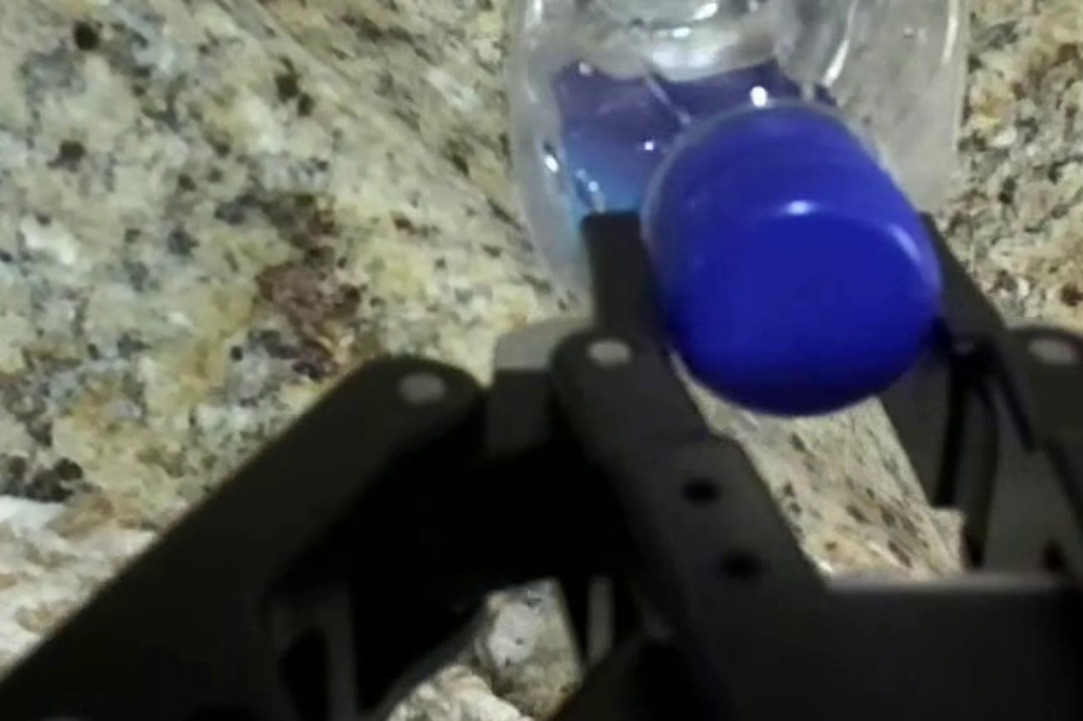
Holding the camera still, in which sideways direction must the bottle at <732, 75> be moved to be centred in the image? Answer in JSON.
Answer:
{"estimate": "left"}
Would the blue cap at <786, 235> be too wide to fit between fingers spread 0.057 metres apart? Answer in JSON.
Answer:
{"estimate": false}
